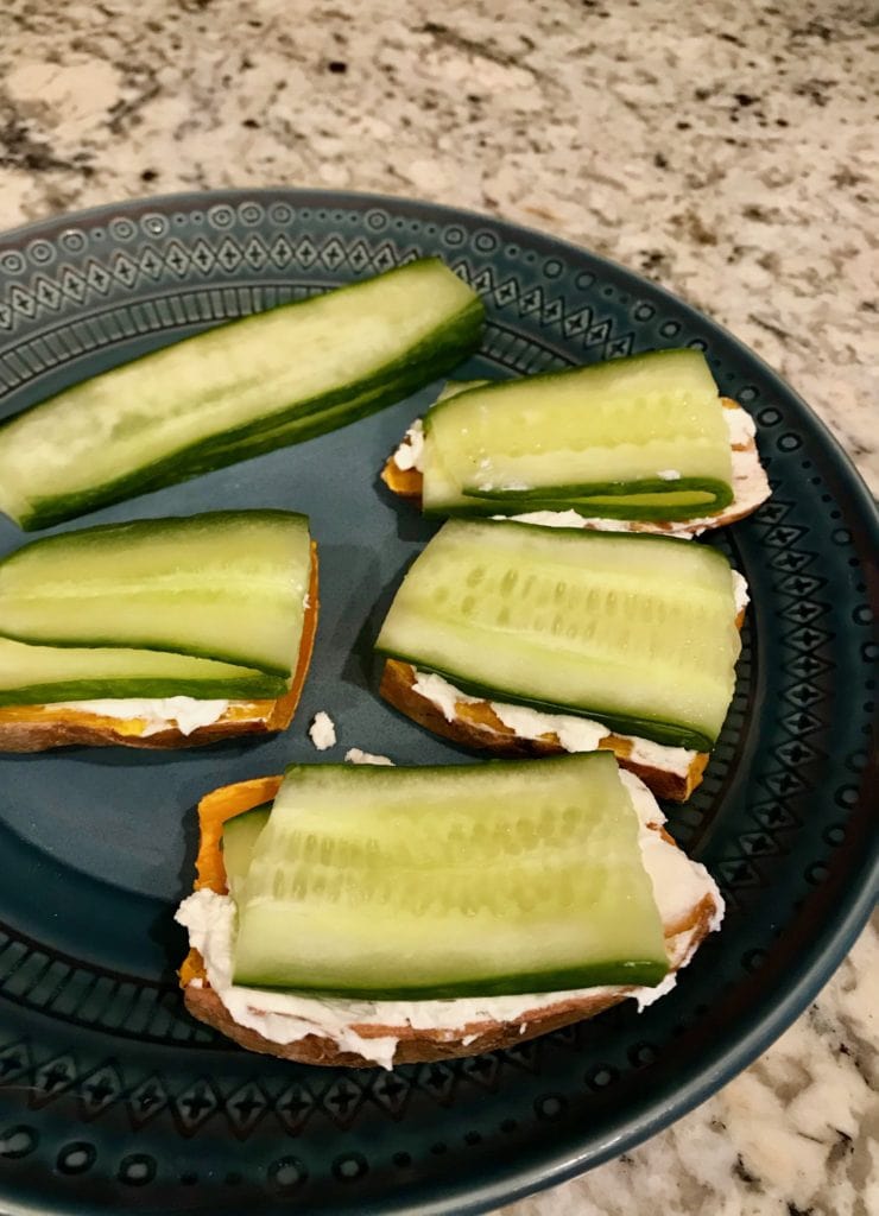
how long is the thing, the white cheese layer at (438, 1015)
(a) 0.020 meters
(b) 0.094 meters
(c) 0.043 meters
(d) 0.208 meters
(b) 0.094 meters
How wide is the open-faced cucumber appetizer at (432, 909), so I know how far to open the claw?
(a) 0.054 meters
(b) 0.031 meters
(a) 0.054 meters
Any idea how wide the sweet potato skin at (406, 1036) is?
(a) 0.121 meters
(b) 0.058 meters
(b) 0.058 meters
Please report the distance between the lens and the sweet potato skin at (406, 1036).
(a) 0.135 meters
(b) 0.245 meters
(b) 0.245 meters
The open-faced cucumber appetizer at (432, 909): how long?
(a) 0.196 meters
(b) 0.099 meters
(b) 0.099 meters
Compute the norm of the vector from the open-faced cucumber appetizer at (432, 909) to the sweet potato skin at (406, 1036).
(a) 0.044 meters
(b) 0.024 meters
(b) 0.024 meters
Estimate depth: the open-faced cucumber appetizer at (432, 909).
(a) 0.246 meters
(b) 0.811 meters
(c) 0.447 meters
(a) 0.246 meters
